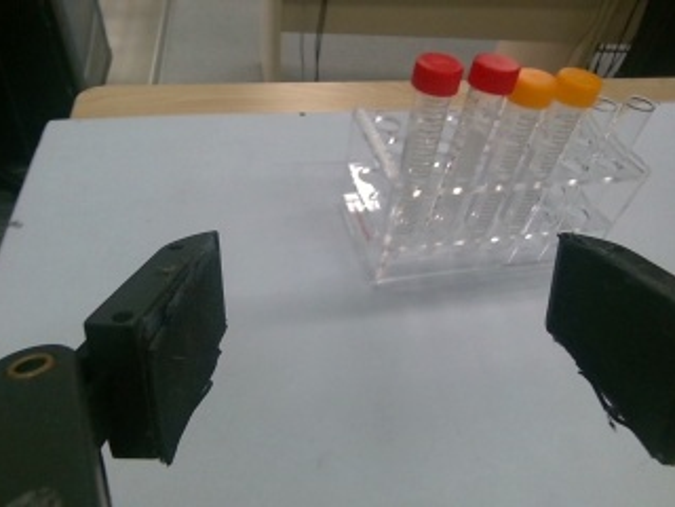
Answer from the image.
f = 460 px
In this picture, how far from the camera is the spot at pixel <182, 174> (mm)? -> The range from the camera to the spot at pixel <182, 174> is 328 millimeters.
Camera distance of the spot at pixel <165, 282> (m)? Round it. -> From the viewpoint of this photo, the spot at pixel <165, 282> is 0.08 meters away.
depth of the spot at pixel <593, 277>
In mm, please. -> In this image, the depth of the spot at pixel <593, 277> is roughly 87 millimeters.
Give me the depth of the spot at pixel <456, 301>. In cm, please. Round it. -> Seen from the camera, the spot at pixel <456, 301> lies at a depth of 27 centimeters.
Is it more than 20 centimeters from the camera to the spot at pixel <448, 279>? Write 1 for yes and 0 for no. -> 1
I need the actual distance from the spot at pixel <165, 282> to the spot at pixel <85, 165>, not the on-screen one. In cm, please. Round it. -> As the crow flies, the spot at pixel <165, 282> to the spot at pixel <85, 165> is 30 centimeters.
